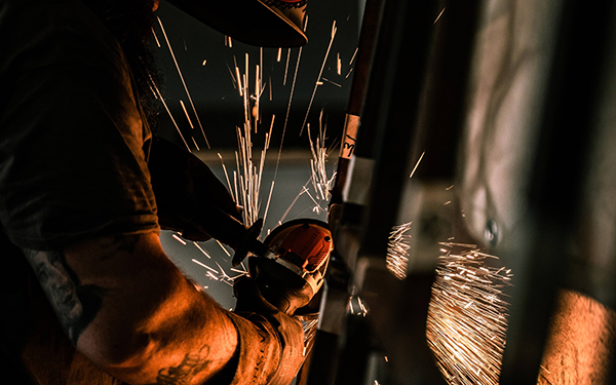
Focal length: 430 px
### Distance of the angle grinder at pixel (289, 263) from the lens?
66.6 cm

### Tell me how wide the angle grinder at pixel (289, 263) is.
13.5 cm

